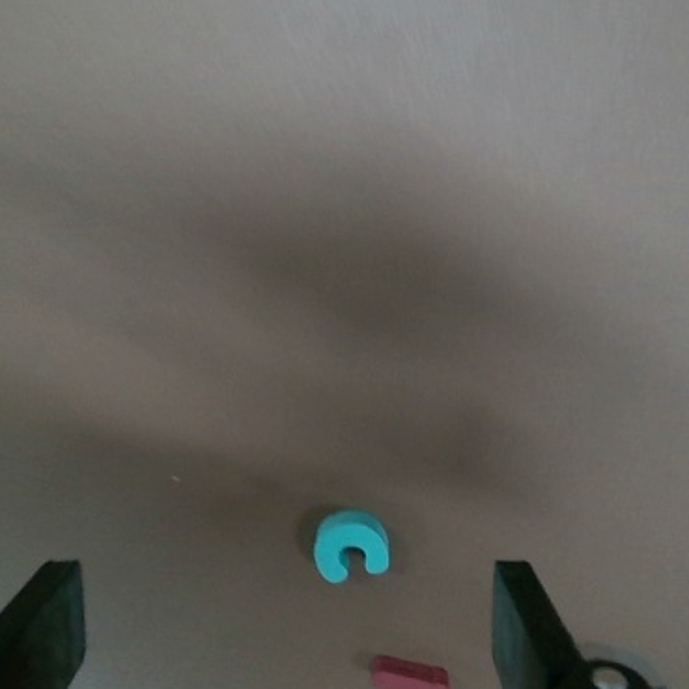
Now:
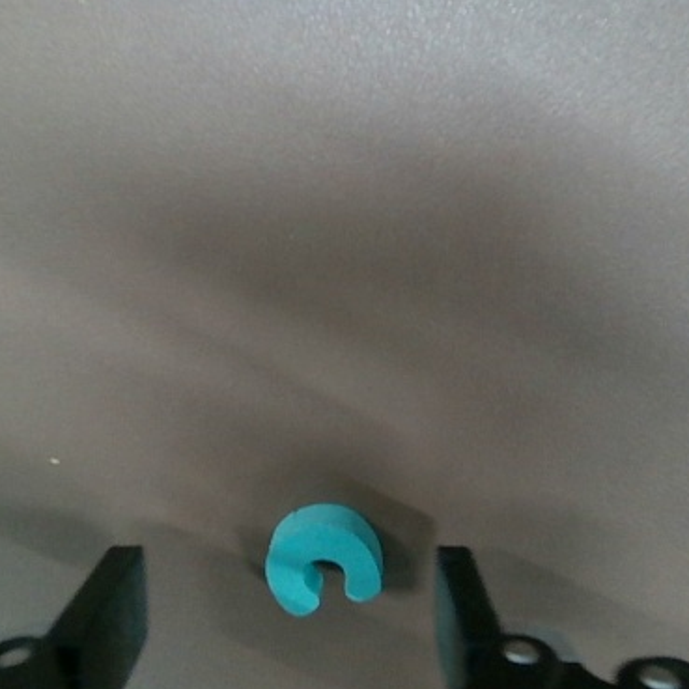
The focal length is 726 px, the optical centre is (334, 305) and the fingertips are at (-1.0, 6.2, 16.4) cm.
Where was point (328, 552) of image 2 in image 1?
[354, 541]
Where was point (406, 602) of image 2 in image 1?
[403, 574]
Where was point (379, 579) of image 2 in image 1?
[388, 558]
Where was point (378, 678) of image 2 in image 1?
[382, 626]
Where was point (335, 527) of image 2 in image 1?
[358, 525]
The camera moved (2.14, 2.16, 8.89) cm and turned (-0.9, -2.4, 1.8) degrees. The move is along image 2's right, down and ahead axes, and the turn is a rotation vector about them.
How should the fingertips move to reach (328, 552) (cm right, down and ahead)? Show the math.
Match in image 1: (354, 541)
Lens distortion: small
Without the rotation = (354, 541) rotated by (0.9, 2.4, -1.8) degrees = (392, 528)
Shift in x = 392 - 328 = 64 px
Pixels from centre = 392 - 334 = 58 px
Depth = (focal length × move right - pixels from centre × move ahead) / shift = (726 × 2.14 - 58 × 8.89) / 64 = (1553.64 - 515.62) / 64 = 1038.02 / 64 = 16.2 cm
Right of the camera = (x - centre x) × depth / focal length = (328 - 334) × 16.2 / 726 = -0.1 cm
Down from the camera = (y - centre y) × depth / focal length = (552 - 305) × 16.2 / 726 = 5.5 cm
From the fingertips = (right, down, depth) - fingertips = (-0.1, 5.5, 16.2) - (-1.0, 6.2, 16.4) = (0.9, -0.7, -0.2) cm
Is that point where the fingertips would close? yes
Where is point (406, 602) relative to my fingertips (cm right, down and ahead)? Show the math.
Match in image 1: (403, 574)
Lens distortion: small
Without the rotation = (403, 574) rotated by (0.9, 2.4, -1.8) degrees = (442, 560)
Shift in y = 560 - 602 = -42 px
Pixels from centre = 560 - 305 = 255 px
Depth = (focal length × move down - pixels from centre × move ahead) / shift = (726 × 2.16 - 255 × 8.89) / (-42) = (1568.16 - 2266.95) / (-42) = -698.79 / (-42) = 16.6 cm
Right of the camera = (x - centre x) × depth / focal length = (406 - 334) × 16.6 / 726 = 1.6 cm
Down from the camera = (y - centre y) × depth / focal length = (602 - 305) × 16.6 / 726 = 6.8 cm
From the fingertips = (right, down, depth) - fingertips = (1.6, 6.8, 16.6) - (-1.0, 6.2, 16.4) = (2.6, 0.6, 0.2) cm
Is that point where the fingertips would close? maybe
